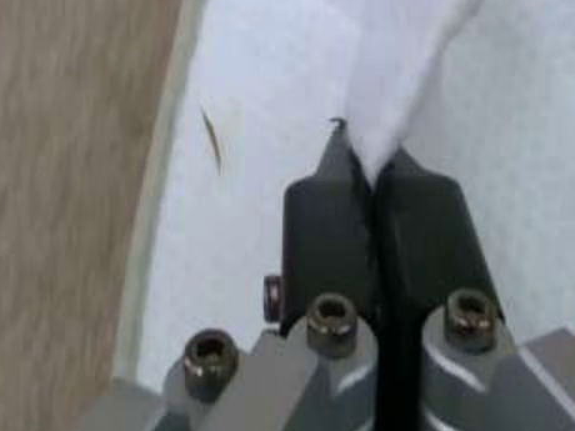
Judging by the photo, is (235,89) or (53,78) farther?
(53,78)

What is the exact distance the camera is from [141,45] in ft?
0.949

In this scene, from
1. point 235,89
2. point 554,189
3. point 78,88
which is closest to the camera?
point 554,189

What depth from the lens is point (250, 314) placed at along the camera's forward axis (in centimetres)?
22.0

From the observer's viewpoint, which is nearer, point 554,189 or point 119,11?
point 554,189

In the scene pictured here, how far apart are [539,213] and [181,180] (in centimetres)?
13.6

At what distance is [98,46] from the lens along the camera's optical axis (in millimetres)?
298

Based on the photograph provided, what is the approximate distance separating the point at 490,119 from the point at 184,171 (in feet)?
0.396

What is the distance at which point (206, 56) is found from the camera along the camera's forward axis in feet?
0.862

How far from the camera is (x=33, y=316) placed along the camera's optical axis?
25.8 cm

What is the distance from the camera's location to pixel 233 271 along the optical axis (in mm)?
228

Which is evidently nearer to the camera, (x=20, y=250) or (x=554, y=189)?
(x=554, y=189)

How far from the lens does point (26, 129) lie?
0.971 ft

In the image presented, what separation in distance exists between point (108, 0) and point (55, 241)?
0.324ft

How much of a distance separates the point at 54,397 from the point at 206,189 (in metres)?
0.085

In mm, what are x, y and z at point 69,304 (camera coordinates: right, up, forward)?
(-90, -27, 255)

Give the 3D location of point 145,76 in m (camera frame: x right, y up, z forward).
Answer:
(-0.066, 0.049, 0.282)

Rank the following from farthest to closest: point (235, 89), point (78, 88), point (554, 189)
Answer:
point (78, 88) → point (235, 89) → point (554, 189)

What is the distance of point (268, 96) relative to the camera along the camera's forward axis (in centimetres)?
24.4

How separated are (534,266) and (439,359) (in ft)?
0.362

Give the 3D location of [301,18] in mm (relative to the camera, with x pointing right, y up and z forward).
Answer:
(6, 62, 249)

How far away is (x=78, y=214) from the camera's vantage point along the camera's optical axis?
10.57 inches

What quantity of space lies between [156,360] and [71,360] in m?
0.040
